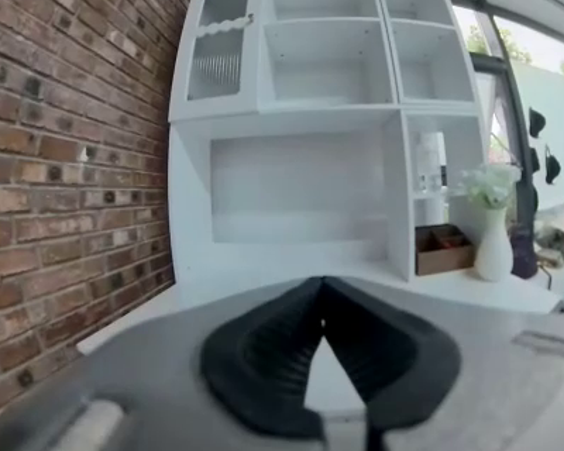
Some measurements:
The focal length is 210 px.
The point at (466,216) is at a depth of 54.1 centimeters.
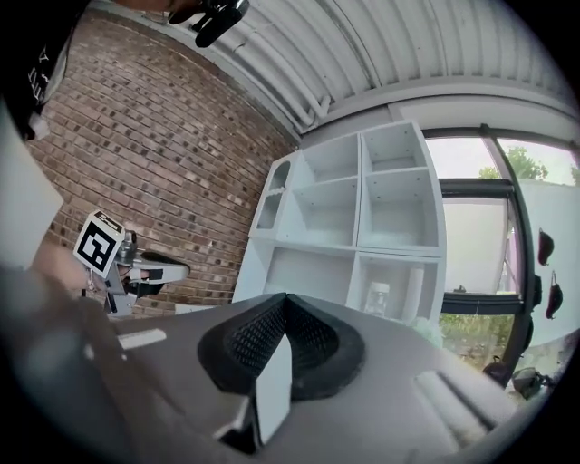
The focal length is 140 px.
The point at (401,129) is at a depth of 46.1 centimeters.
